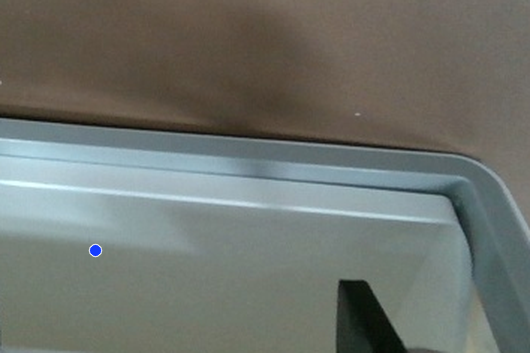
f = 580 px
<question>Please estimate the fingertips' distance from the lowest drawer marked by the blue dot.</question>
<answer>The fingertips are 5.9 centimeters from the lowest drawer marked by the blue dot.</answer>
